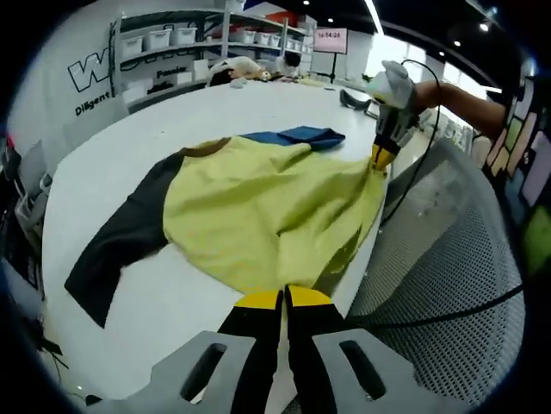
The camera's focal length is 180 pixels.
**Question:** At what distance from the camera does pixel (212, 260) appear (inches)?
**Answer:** Its depth is about 7.4 in.

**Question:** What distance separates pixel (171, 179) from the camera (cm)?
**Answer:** About 27.4 cm from the camera.

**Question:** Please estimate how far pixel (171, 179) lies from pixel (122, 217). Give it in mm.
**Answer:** Looks like 110 mm.

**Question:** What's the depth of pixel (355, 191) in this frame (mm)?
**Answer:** 261 mm from the camera.

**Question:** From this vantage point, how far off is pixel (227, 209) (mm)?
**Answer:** It's about 239 mm away.

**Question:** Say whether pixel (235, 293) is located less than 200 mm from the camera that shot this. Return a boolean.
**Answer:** true

